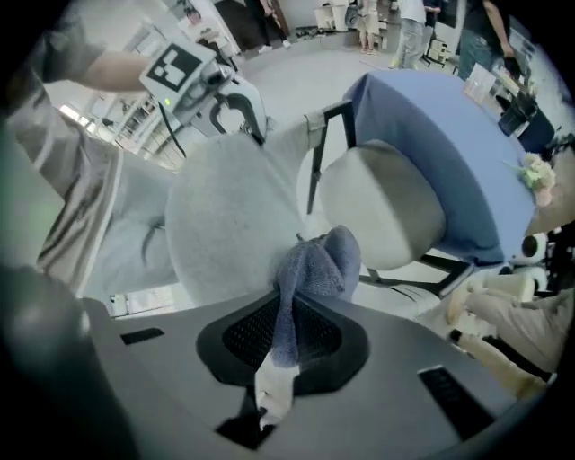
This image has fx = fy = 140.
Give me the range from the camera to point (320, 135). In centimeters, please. roughly 34.4 centimeters
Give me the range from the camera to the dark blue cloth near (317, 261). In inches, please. roughly 4.8 inches
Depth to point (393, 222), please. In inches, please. roughly 14.5 inches
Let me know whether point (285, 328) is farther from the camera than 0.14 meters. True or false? false
